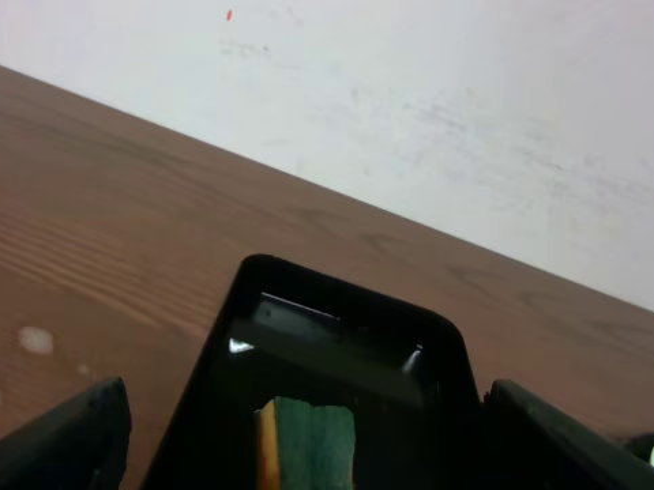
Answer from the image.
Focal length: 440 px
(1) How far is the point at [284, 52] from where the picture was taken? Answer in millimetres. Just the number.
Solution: 514
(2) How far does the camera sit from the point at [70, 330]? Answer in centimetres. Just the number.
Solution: 28.0
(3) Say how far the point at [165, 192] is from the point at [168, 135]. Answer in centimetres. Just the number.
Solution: 14.7
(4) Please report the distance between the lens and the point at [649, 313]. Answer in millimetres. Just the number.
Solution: 636
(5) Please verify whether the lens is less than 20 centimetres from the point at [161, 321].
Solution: No.
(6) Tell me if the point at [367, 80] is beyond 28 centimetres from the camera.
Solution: Yes.
